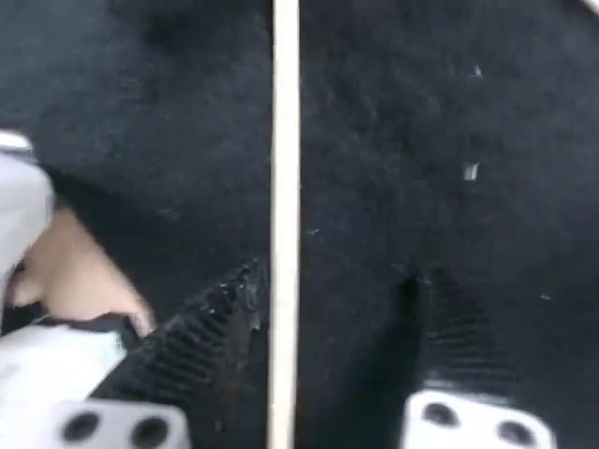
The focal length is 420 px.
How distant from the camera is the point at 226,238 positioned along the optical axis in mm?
123

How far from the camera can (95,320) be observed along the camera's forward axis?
13.5cm

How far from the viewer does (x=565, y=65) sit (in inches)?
4.28

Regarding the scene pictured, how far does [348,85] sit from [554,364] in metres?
0.09

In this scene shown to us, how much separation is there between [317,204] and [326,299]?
2.7 centimetres

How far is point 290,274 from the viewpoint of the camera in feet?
0.39

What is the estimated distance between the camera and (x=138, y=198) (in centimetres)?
12.2

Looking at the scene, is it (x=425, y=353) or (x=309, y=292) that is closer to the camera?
(x=425, y=353)

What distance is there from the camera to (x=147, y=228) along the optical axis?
0.12 meters

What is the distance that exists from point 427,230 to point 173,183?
71mm

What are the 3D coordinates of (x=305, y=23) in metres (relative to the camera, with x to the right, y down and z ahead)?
(0.003, -0.050, 0.109)

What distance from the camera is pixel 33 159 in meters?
0.12

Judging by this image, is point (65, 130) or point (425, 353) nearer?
point (425, 353)

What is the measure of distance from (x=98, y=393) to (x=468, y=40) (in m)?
0.12

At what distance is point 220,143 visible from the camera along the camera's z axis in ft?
0.38

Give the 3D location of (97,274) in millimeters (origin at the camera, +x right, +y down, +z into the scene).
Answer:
(-58, 17, 127)

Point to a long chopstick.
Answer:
[283,140]
